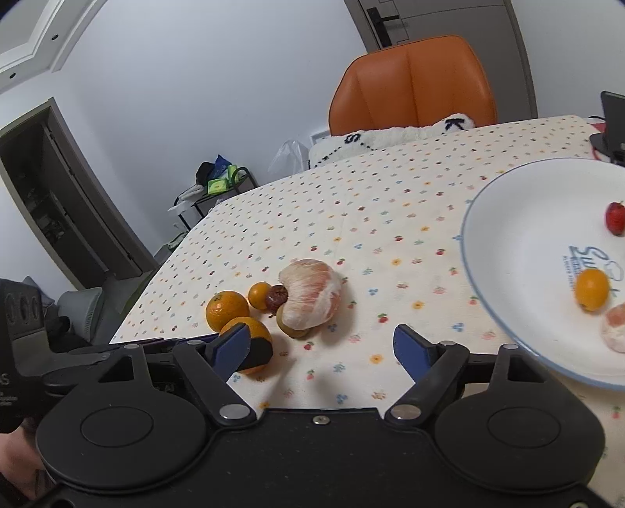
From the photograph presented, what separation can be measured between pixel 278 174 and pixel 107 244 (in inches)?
84.59

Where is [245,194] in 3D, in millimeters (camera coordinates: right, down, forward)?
(-145, -124, 541)

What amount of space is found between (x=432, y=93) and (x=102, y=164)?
2.714 m

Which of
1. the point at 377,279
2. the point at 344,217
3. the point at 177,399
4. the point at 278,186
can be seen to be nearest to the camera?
the point at 177,399

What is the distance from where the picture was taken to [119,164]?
203.3 centimetres

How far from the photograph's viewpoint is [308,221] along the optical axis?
346mm

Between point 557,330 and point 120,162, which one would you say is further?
point 120,162

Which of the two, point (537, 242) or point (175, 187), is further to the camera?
point (175, 187)

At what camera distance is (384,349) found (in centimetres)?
17.5

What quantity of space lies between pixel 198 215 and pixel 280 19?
1464mm

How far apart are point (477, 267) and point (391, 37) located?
5.083ft

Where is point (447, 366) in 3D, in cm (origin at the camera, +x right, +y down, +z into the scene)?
(3.7, 3.2, 7.6)

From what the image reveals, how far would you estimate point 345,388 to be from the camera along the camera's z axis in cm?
16.4

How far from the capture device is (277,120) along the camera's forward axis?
63.68 inches

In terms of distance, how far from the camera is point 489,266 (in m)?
0.159

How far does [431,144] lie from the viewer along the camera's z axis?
1.275ft

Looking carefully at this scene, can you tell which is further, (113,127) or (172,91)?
(113,127)

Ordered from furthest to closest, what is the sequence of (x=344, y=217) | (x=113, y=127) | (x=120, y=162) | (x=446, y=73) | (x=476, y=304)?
1. (x=120, y=162)
2. (x=113, y=127)
3. (x=446, y=73)
4. (x=344, y=217)
5. (x=476, y=304)

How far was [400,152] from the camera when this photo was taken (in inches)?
15.92

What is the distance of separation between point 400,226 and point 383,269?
2.23 inches

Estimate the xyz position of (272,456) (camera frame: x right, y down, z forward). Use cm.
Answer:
(-0.9, 3.7, 4.4)

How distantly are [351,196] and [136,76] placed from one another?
2.161 m

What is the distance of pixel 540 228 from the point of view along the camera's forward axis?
0.579ft
